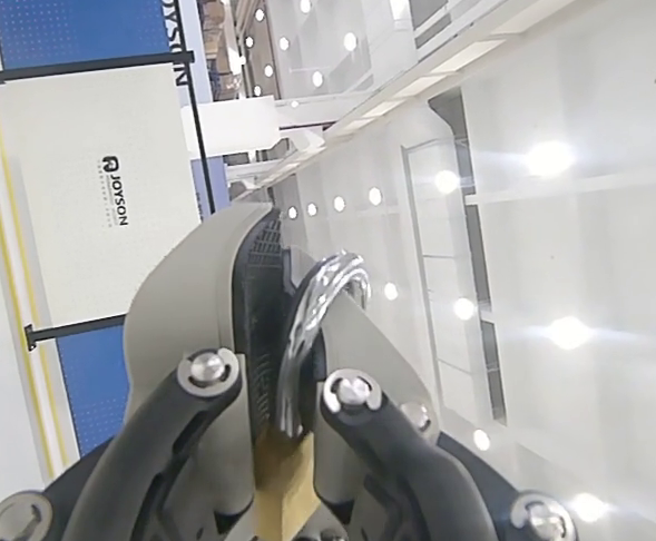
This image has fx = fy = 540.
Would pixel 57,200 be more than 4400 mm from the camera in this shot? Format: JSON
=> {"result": false}
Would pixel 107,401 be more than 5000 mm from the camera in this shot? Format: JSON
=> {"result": false}
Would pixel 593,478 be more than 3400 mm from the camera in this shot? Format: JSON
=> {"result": true}
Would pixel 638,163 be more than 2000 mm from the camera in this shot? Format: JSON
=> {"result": true}
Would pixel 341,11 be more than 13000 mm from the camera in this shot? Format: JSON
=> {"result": false}
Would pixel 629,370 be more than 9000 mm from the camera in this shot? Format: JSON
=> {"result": false}
